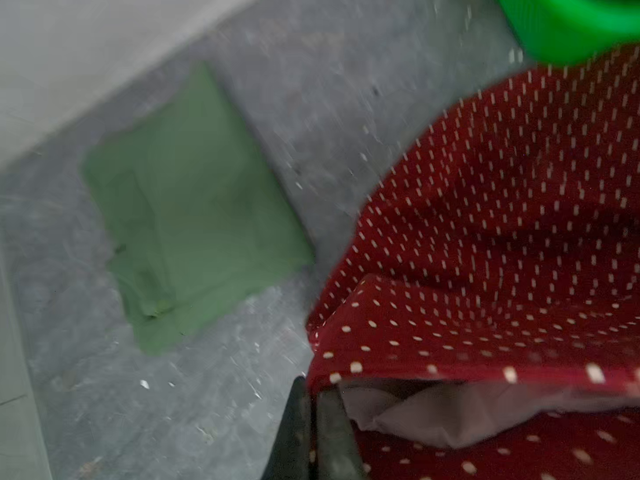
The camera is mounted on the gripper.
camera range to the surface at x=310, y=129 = 31 centimeters
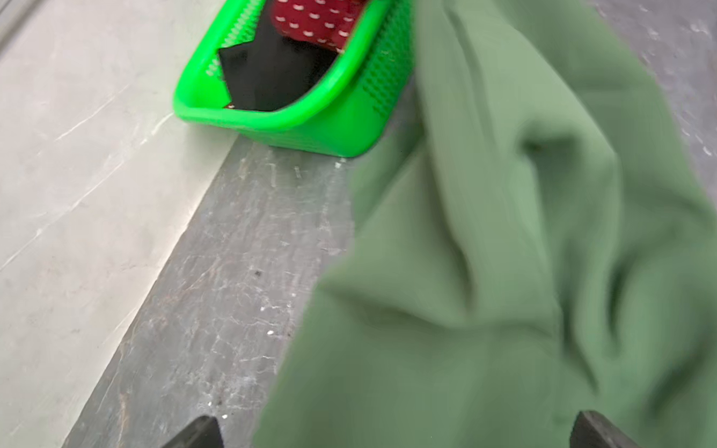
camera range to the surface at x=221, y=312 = 37 centimeters
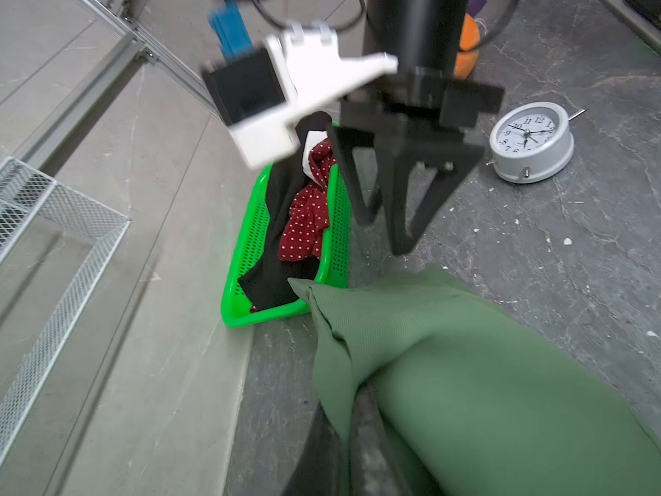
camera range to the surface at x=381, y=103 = 14 centimeters
